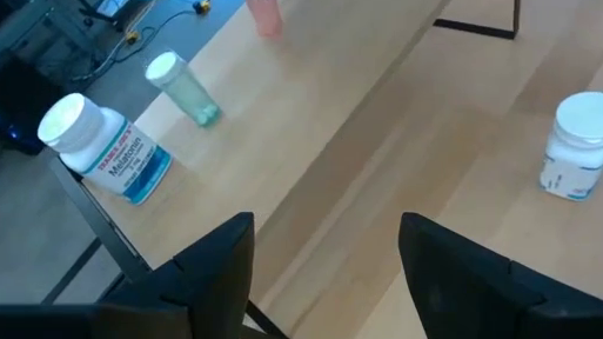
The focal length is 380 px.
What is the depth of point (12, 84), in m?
2.437
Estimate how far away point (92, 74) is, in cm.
282.3
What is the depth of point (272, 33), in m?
0.335
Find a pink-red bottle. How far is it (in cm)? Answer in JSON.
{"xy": [262, 7], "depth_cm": 30.9}
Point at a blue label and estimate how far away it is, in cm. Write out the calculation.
Pixel: (133, 164)
Edges: (111, 191), (150, 139)
Size in pixels = √((150 − 111)² + (191 − 139)²) = 65 px
Actual size ≈ 4.8 cm
Distance from the camera = focal length × actual size / size in pixels = 380 × 4.8 / 65 = 28.1 cm
